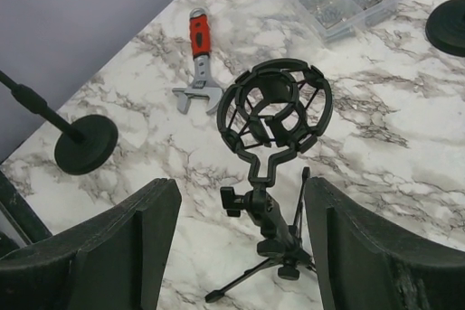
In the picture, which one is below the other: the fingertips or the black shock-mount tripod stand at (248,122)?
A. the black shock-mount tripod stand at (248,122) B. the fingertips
B. the fingertips
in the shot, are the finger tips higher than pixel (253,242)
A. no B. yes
B. yes
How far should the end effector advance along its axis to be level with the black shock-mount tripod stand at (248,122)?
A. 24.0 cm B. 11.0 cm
B. 11.0 cm
